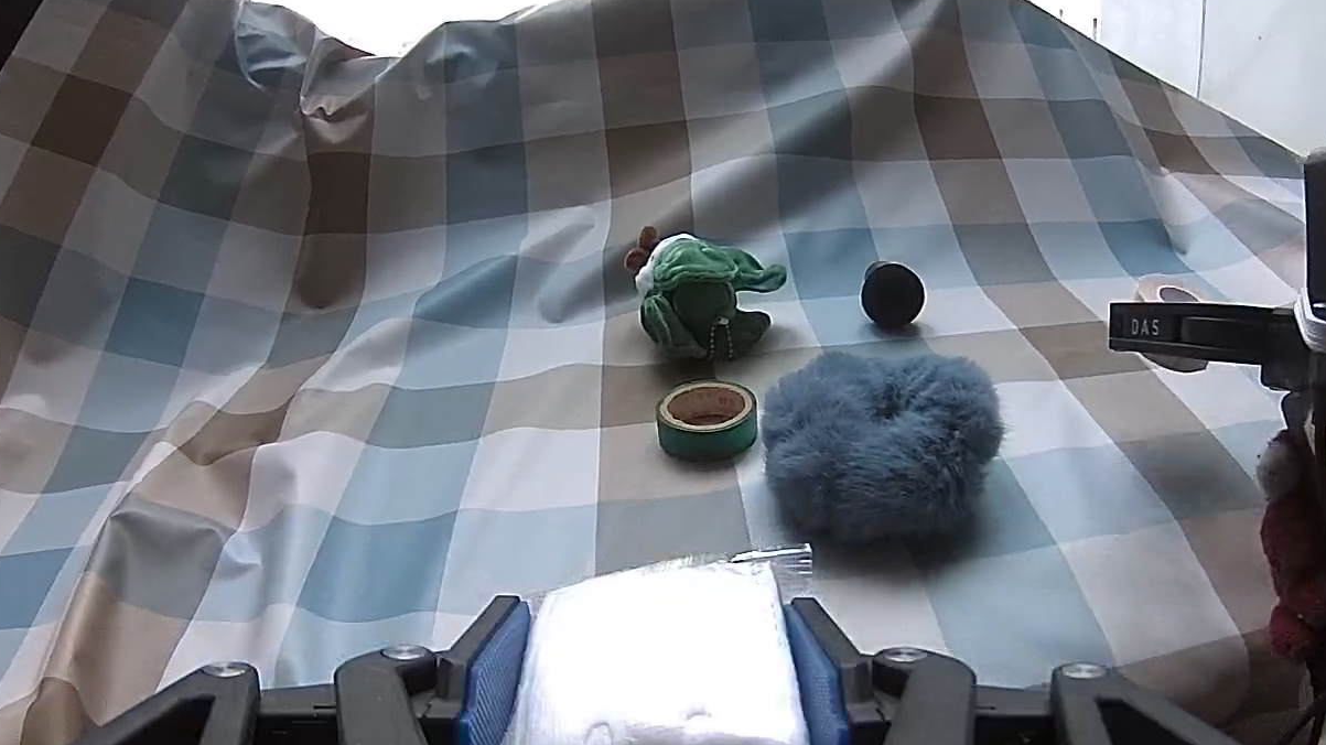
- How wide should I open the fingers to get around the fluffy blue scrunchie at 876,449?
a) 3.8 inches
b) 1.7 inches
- a)
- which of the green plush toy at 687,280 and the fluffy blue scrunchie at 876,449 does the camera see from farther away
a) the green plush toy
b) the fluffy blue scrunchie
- a)
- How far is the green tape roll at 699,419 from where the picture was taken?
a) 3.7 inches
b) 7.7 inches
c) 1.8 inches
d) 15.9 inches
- d)
